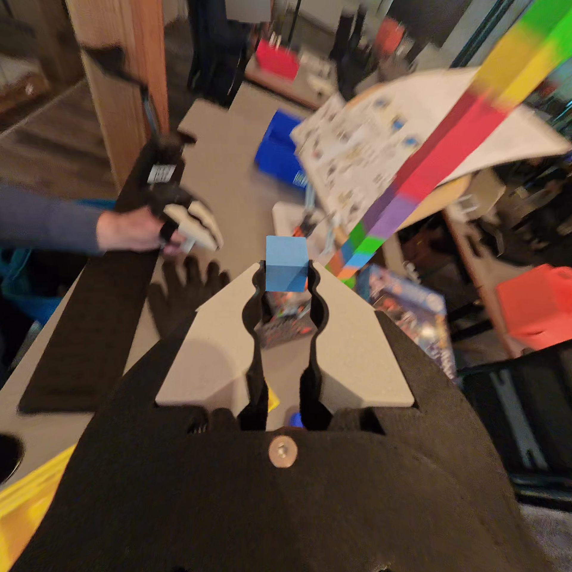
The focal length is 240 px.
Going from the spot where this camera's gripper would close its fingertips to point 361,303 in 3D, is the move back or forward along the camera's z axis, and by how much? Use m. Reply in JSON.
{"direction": "back", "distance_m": 0.055}

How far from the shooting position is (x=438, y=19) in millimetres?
4821

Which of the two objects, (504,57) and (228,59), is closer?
(504,57)

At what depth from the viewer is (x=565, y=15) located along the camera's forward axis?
120 millimetres

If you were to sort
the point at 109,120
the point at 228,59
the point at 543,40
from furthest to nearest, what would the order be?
the point at 228,59, the point at 109,120, the point at 543,40

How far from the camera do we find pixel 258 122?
1540 mm

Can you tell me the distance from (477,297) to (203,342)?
339.1 centimetres

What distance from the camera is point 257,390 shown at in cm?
7.7

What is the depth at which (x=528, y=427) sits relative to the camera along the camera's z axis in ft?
3.462

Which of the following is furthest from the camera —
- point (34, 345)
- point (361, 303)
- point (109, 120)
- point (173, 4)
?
point (173, 4)

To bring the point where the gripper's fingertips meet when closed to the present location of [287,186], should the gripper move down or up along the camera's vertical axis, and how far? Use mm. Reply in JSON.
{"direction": "up", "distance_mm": 301}

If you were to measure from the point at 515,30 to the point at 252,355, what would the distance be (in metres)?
0.228

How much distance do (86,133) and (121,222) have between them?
2425mm

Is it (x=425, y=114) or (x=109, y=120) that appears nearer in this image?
(x=425, y=114)

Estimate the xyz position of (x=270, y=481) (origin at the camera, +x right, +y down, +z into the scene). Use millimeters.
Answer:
(-3, 37, 45)

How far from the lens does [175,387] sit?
0.215ft

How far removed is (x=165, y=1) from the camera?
3.350 meters

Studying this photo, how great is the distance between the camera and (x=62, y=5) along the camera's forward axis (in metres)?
1.993

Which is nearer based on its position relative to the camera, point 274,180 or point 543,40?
point 543,40

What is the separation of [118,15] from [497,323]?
6.882 ft

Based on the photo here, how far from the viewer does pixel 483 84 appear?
0.498 feet

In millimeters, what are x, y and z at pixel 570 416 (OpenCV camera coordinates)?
(1043, 480, 879)

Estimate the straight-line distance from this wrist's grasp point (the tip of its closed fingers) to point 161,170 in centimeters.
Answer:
35.2

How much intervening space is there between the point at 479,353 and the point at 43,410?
9.641ft

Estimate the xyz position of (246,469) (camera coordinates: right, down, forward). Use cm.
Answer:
(-0.8, 3.6, 4.7)

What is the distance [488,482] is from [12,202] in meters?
0.569

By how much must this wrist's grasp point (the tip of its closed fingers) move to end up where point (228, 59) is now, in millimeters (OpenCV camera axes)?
(-446, -1734, 1702)
